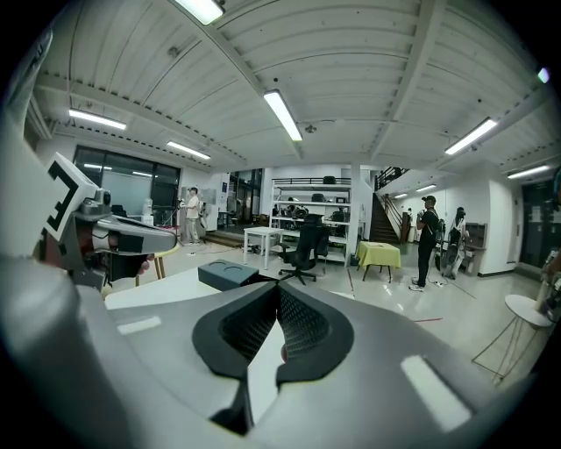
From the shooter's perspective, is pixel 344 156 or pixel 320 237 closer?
pixel 320 237

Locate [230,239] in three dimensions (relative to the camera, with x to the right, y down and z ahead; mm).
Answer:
(-1594, 664, 4306)

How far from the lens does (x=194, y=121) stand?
2123mm

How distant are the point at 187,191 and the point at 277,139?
3.557m

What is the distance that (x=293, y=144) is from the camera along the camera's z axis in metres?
2.846

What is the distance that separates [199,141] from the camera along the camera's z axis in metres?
2.696

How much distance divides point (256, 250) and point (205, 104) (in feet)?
11.444

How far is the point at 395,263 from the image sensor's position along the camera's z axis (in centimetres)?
182.3

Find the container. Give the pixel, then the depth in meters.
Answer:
(227,274), 0.511 meters

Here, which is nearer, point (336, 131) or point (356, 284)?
point (356, 284)

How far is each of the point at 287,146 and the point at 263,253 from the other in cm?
296.2

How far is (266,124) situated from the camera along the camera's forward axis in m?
2.366

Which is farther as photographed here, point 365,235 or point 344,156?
point 365,235

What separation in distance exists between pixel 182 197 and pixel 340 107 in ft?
17.198

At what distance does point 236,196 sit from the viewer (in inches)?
214.28

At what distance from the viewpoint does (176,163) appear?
3.876 m

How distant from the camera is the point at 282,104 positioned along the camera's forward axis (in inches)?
55.58

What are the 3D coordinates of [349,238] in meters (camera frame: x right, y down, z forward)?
(1.734, 0.437, 2.993)
